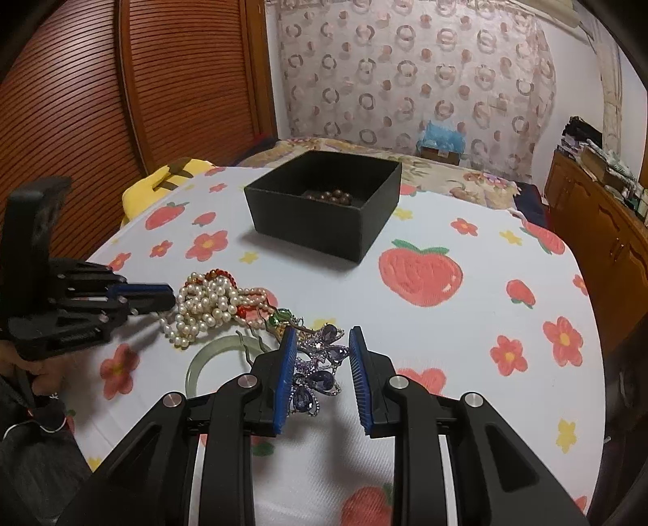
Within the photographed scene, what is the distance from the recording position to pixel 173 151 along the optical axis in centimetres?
80.6

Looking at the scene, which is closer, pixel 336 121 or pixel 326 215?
pixel 326 215

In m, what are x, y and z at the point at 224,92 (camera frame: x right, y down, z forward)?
(-0.479, -0.878, 0.912)

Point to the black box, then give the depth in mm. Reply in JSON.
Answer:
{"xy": [324, 206], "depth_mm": 199}

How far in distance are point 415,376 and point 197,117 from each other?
3.931 ft

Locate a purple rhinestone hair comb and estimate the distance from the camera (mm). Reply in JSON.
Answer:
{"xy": [320, 364], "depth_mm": 123}

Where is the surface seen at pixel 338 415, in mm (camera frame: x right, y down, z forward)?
(10, 86, 132)

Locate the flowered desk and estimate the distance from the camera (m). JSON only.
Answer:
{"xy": [466, 324], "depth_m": 0.168}

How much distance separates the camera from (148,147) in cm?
68.9

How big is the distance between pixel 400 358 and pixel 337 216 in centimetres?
11.9

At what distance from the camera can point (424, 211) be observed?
282 millimetres

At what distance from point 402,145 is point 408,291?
6.702 ft

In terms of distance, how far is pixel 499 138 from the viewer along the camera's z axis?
135.2cm

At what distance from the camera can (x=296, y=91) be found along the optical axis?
1814mm

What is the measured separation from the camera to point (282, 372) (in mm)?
85

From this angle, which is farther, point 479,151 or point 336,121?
point 336,121

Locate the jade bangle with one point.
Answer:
(211, 356)

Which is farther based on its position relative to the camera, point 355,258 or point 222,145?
point 222,145

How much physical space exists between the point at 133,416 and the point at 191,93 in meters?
1.17

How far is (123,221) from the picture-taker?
53.8 centimetres

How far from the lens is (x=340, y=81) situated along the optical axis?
162.2 cm
